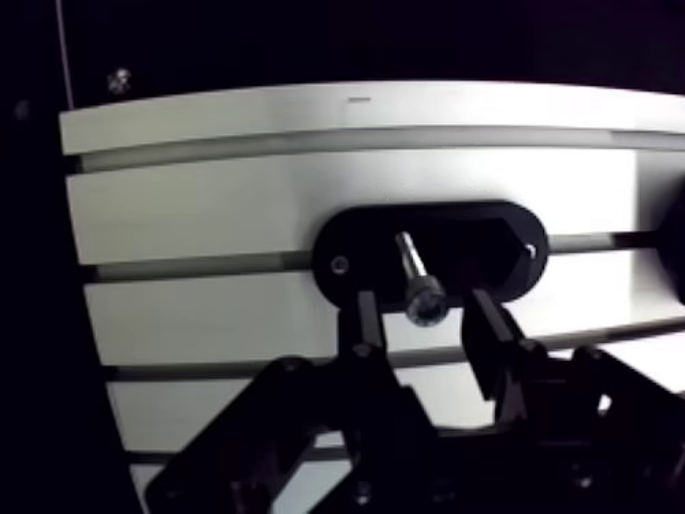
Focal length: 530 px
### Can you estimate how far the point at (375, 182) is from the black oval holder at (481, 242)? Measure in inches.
2.0

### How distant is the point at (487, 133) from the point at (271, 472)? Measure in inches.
6.8

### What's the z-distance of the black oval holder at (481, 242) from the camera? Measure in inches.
8.6

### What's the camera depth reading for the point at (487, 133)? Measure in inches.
8.7

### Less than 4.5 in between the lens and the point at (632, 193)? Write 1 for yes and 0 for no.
0

